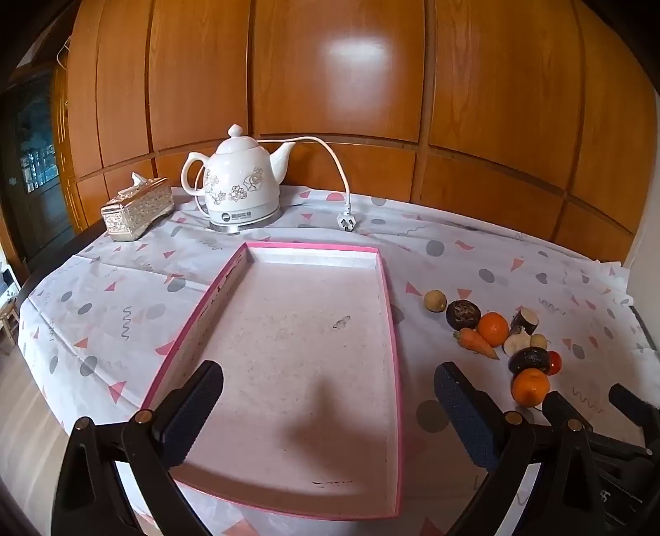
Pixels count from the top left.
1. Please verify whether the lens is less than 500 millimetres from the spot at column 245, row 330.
Yes.
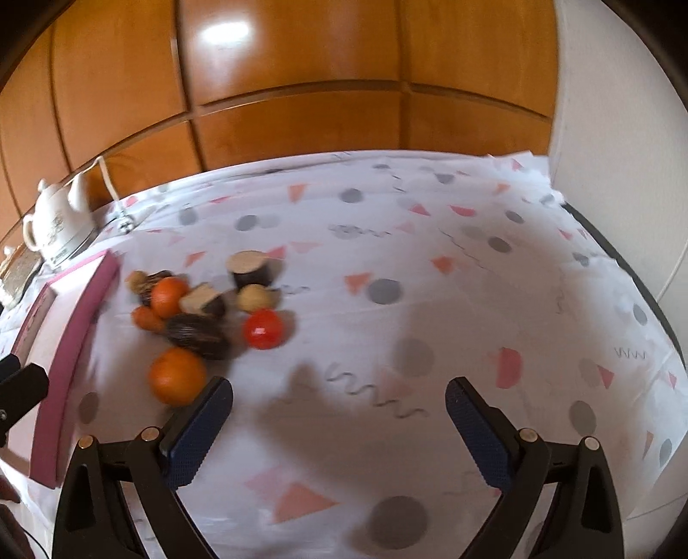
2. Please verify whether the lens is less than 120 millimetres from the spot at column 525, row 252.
No.
